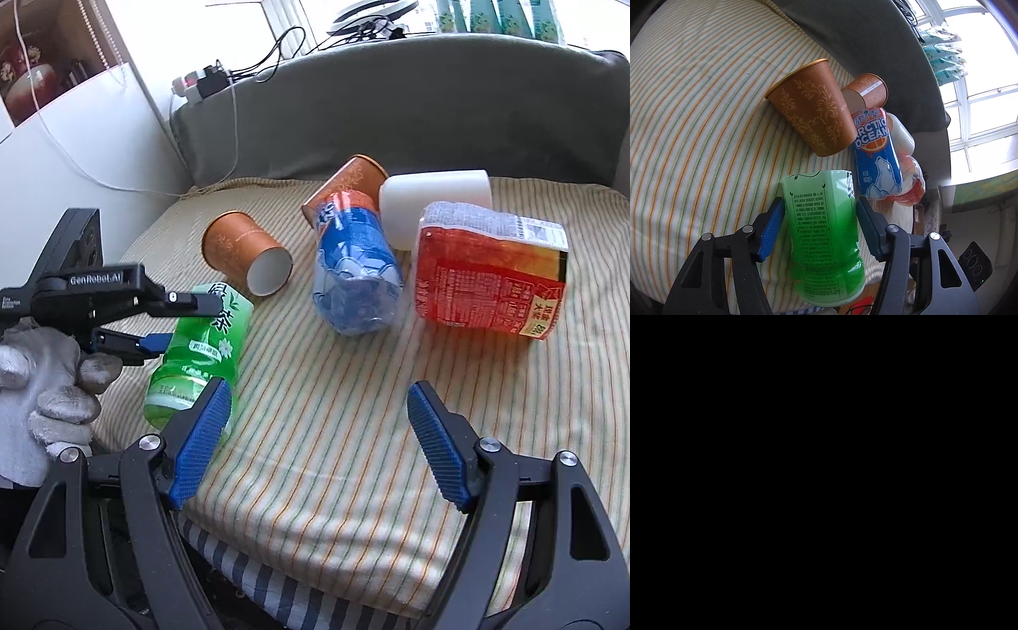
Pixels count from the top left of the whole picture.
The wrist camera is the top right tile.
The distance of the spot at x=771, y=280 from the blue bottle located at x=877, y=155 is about 18.6 cm.
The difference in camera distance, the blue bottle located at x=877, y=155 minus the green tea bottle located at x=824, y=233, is 8.8 cm.
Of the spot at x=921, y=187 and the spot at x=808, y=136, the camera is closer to the spot at x=808, y=136.
